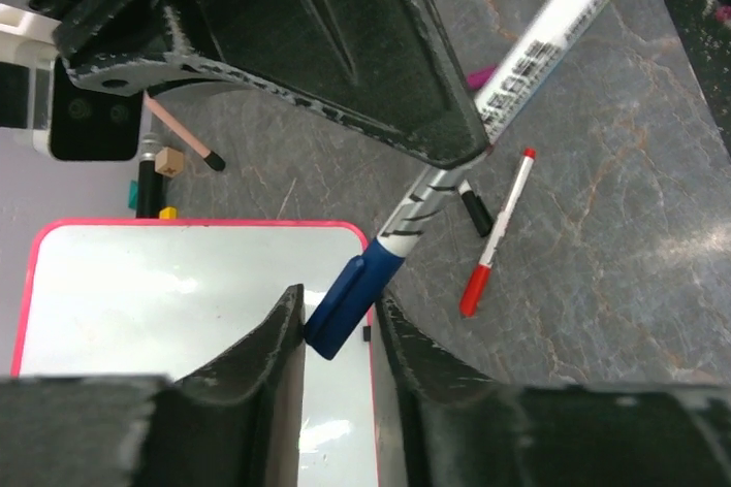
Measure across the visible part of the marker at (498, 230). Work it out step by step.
Physical size ~ 14.2 cm
Edges: (464, 315), (531, 148)
Size in the image = sqrt((531 - 464)**2 + (315 - 148)**2) = 180 px
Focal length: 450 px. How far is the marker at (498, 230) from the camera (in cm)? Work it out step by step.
Distance = focal length * physical size / size in the image = 450 * 14.2 / 180 = 35.5 cm
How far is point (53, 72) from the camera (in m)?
0.160
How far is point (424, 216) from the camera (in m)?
0.117
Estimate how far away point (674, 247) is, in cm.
28.9
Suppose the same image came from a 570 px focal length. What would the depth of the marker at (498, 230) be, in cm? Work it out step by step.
Distance = focal length * physical size / size in the image = 570 * 14.2 / 180 = 45.0 cm
